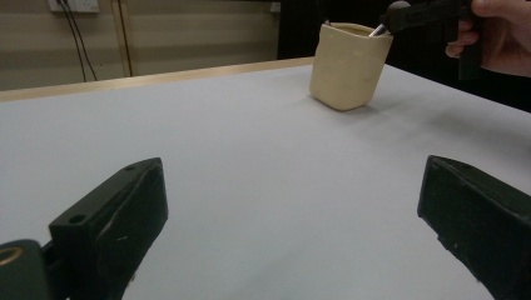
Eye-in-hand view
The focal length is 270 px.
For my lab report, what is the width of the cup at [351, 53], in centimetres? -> Around 9.6 centimetres
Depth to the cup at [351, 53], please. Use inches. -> Around 14.0 inches
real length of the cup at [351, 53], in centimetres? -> Around 13.6 centimetres
